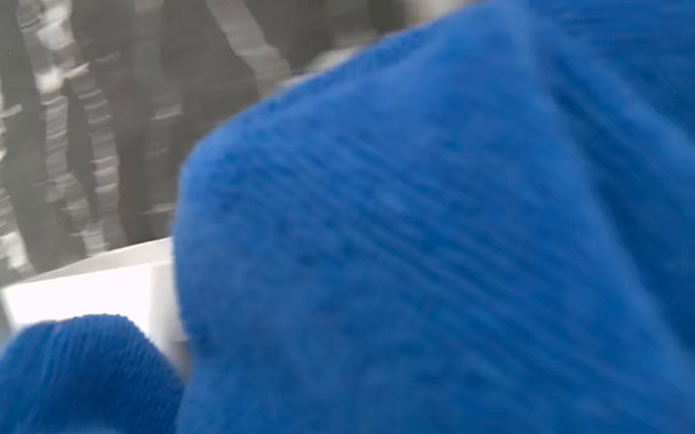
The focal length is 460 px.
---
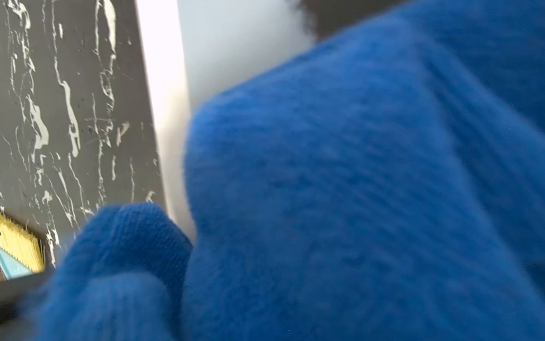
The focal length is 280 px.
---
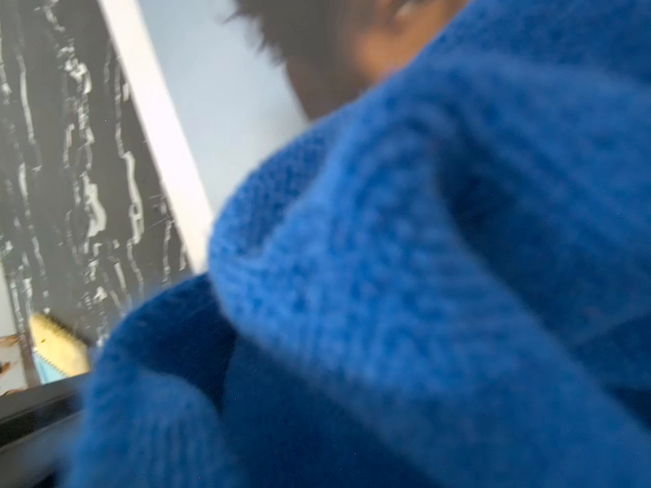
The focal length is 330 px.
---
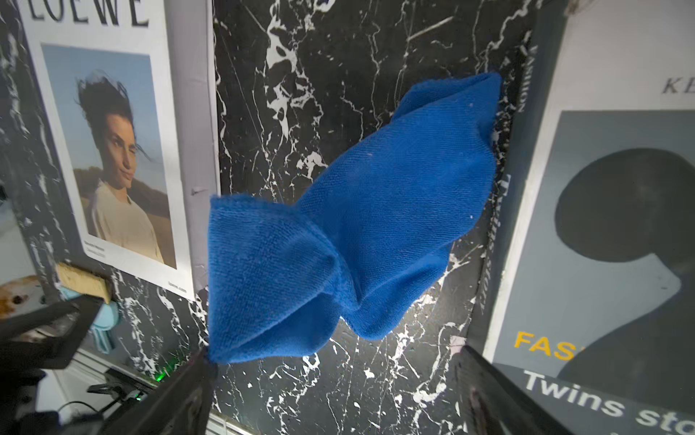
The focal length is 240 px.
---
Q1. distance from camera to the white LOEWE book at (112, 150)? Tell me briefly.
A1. Roughly 21.8 cm.

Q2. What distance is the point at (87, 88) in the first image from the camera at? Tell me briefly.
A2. Somewhere near 14.7 cm.

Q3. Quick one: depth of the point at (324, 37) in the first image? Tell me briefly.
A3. Depth: 11.2 cm.

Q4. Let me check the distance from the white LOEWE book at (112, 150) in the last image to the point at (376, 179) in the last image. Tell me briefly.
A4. Estimated: 24.5 cm.

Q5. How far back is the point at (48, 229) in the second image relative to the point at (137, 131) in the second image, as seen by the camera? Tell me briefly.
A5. Roughly 8.8 cm farther from the camera.

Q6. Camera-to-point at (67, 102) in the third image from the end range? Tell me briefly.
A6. Maybe 17.7 cm.

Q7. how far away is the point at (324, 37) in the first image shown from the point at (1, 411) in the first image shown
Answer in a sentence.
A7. My estimate is 9.7 cm.

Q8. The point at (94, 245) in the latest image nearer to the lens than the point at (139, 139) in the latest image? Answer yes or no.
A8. no

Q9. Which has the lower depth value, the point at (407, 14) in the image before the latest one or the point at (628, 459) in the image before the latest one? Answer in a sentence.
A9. The point at (628, 459) in the image before the latest one is closer to the camera.

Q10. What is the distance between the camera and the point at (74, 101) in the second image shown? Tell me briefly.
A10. Estimated at 17.3 cm.

